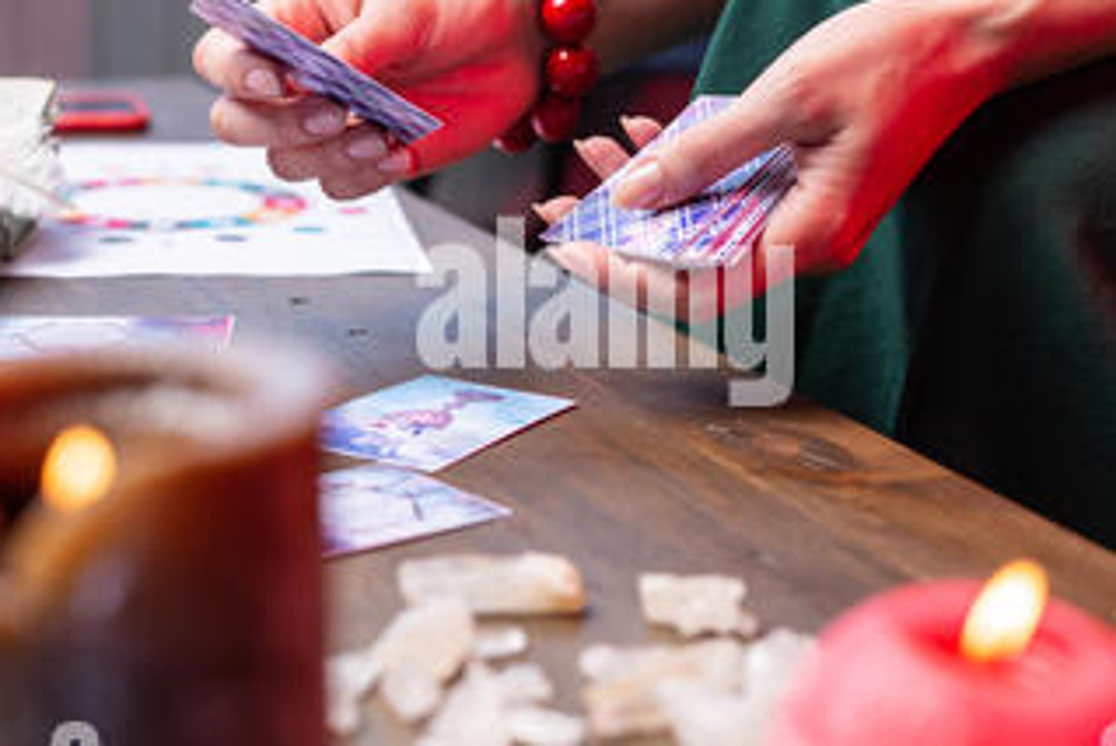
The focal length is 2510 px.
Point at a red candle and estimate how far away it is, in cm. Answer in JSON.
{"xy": [949, 719], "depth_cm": 55.6}
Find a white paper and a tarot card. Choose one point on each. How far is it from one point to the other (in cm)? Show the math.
White paper: at (211, 218), depth ≈ 126.3 cm
Tarot card: at (96, 334), depth ≈ 98.8 cm
Offset across the image ≈ 6.0 cm
Depth offset = 126.3 - 98.8 = 27.5 cm
Distance = sqrt(offset across the image^2 + depth offset^2) = sqrt(6.0^2 + 27.5^2) = 28.1 cm
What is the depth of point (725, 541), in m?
0.786
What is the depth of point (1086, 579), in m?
0.756
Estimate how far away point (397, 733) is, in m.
0.660
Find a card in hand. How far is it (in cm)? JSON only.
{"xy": [309, 64], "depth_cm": 103.6}
